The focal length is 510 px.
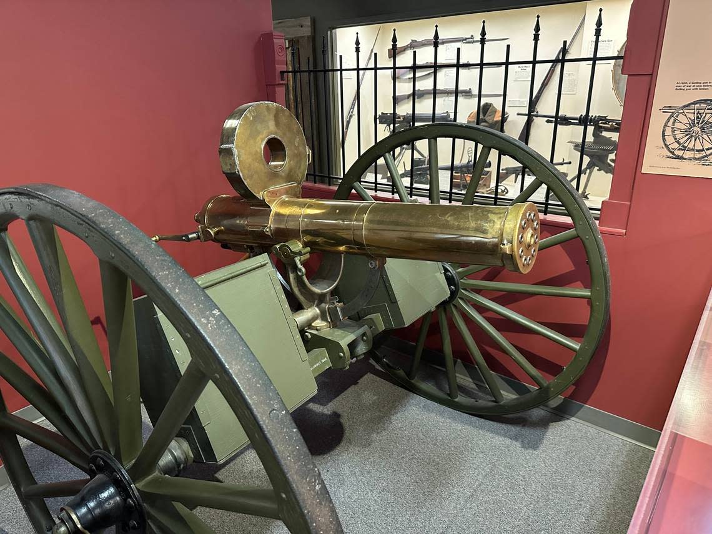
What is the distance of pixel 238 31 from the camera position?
2.70 meters

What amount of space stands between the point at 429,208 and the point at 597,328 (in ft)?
3.04

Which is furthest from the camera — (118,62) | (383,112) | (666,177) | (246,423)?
(383,112)

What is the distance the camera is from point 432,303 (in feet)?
6.91

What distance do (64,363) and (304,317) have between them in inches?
31.9

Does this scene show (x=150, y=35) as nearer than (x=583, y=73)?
Yes

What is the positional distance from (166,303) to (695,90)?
6.17 feet

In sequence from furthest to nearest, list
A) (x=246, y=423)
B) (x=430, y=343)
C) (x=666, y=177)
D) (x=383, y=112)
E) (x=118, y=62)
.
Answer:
(x=383, y=112) → (x=430, y=343) → (x=118, y=62) → (x=666, y=177) → (x=246, y=423)

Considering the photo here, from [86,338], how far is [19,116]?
1.46 m

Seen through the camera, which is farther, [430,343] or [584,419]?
[430,343]

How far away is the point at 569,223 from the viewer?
2104 mm

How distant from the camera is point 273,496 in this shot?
2.39ft

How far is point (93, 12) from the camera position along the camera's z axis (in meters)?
2.15

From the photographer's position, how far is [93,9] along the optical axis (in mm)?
2146

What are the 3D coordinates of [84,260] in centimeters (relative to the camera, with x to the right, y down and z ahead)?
(-124, -3, 233)

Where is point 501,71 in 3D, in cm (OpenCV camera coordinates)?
(101, -136, 354)

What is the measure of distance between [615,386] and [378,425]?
3.43 ft

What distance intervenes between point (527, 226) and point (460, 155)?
273 centimetres

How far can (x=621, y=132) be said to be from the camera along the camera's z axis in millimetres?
1948

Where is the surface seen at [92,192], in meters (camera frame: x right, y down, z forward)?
(-1.19, -0.34, 2.30)

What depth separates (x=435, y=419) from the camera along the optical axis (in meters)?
2.36

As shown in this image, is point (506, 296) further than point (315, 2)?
No

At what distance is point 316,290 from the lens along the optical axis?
1.76m
